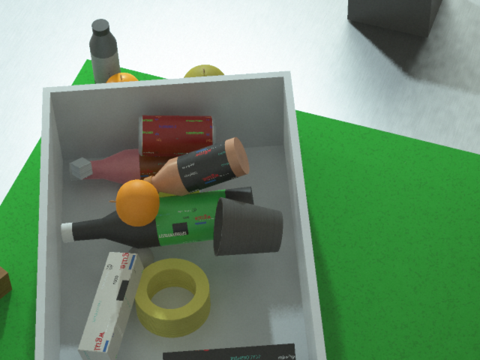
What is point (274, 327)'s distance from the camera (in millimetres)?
2210

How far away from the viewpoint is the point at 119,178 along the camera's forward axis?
236.7 centimetres

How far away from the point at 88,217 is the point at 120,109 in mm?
183

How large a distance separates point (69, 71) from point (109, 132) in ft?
3.838

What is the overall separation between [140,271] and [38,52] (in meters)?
1.480

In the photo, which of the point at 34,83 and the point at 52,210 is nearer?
the point at 52,210

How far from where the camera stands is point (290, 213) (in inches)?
92.62

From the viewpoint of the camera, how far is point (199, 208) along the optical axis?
2212 mm

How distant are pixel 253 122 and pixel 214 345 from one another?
1.341ft

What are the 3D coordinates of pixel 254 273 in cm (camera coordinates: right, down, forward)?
(2.3, 14.7, 227.7)

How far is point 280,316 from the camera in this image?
2222mm

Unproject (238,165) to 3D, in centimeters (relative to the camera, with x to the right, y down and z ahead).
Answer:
(-0.3, -2.2, 218.0)

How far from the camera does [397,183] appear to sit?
94.13 inches

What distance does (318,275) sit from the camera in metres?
2.274

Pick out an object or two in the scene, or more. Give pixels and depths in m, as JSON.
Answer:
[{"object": "can", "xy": [174, 134], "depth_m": 2.302}]

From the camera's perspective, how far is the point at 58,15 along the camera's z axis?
366.0 cm

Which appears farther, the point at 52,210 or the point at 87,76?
the point at 87,76
